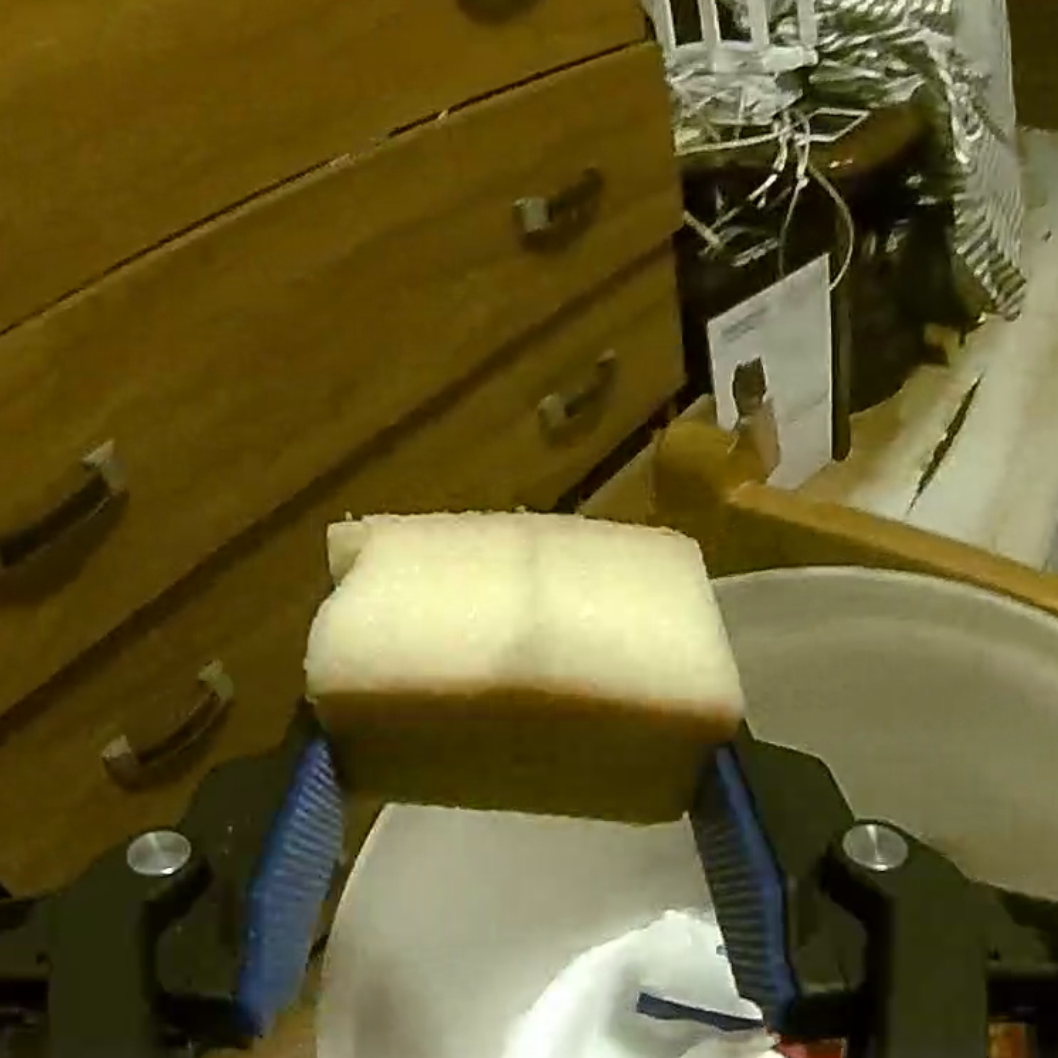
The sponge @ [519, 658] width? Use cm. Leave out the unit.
5.0
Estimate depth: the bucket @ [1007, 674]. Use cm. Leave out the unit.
23.4
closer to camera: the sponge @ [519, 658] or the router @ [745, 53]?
sponge
